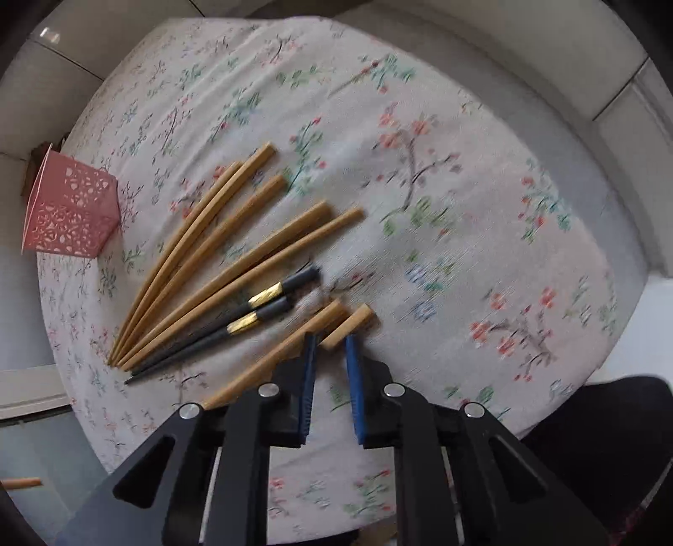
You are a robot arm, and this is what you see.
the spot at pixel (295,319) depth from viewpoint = 125 millimeters.
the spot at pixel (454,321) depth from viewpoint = 109 millimeters.
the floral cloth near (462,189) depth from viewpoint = 111 millimeters.
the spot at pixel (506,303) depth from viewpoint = 103 millimeters.
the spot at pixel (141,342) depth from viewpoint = 152 millimeters.
